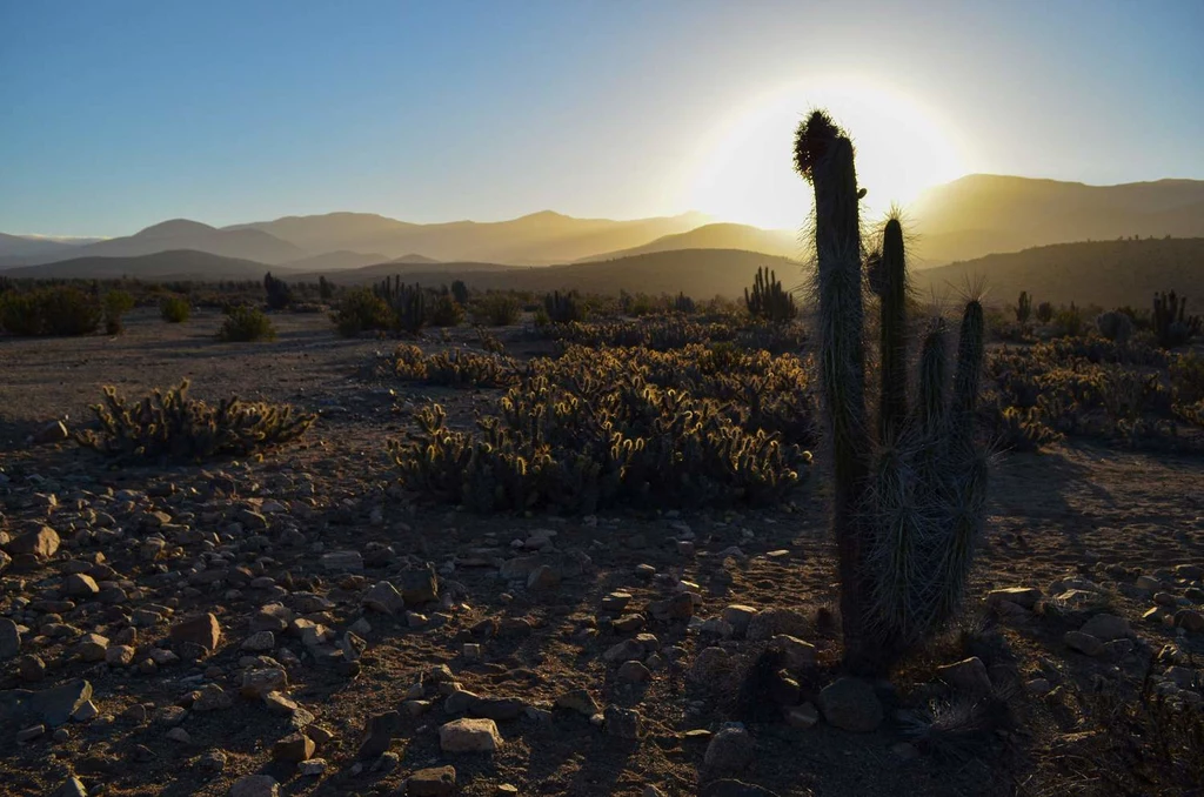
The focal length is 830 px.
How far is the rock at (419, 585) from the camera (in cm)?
446.9
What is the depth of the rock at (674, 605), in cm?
435.9
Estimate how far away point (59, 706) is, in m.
3.316
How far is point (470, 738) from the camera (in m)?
3.107
